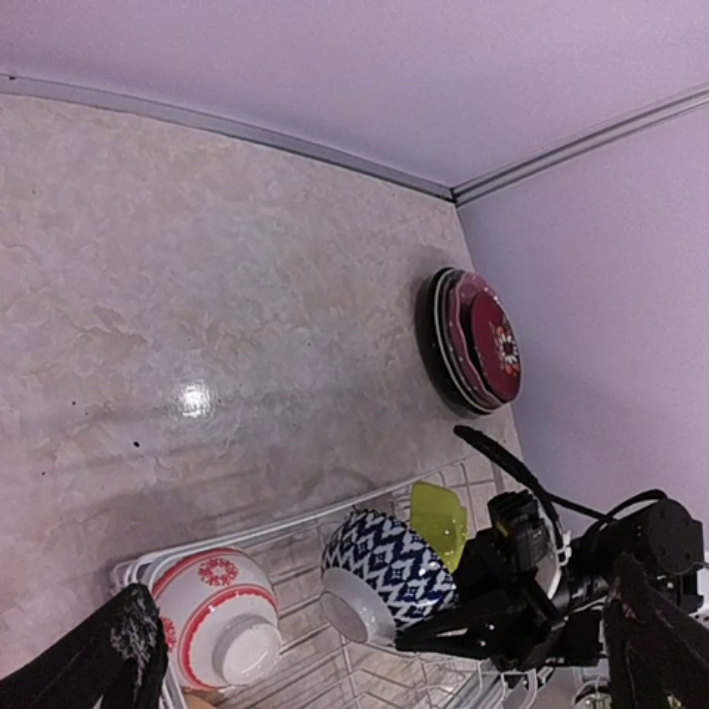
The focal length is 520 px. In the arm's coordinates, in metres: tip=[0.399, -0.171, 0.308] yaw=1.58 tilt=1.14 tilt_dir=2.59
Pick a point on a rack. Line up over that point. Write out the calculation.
Rack: pixel (324, 671)
Spot straight below the gripper: (31, 562)
Error right in the image ≈ 0.274 m
Error up in the image ≈ -0.087 m
Image right, in the arm's axes = (cos(yaw), sin(yaw)) = (cos(1.58), sin(1.58)) = (-0.009, 1.000)
Image up, in the arm's axes = (-sin(yaw), cos(yaw)) = (-1.000, -0.009)
Move = error right × image right + error up × image up = 0.274 × (-0.009, 1.000) + (-0.087) × (-1.000, -0.009) = (0.085, 0.275) m
New position = tip + move = (0.399, -0.171) + (0.085, 0.275) = (0.484, 0.104) m
Distance to move = √(0.085² + 0.275²) = 0.288 m
Lined up before moving (within 0.02 m)? 0.288 ≥ 0.02, so no
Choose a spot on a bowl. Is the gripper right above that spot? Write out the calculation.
Bowl: pixel (216, 598)
Spot straight below the gripper: (31, 562)
Error right in the image ≈ 0.098 m
Error up in the image ≈ -0.009 m
Image right, in the arm's axes = (cos(yaw), sin(yaw)) = (cos(1.58), sin(1.58)) = (-0.009, 1.000)
Image up, in the arm's axes = (-sin(yaw), cos(yaw)) = (-1.000, -0.009)
Move = error right × image right + error up × image up = 0.098 × (-0.009, 1.000) + (-0.009) × (-1.000, -0.009) = (0.008, 0.098) m
New position = tip + move = (0.399, -0.171) + (0.008, 0.098) = (0.407, -0.073) m
Distance to move = √(0.008² + 0.098²) = 0.098 m
Lined up (within 0.02 m)? 0.098 ≥ 0.02, so no
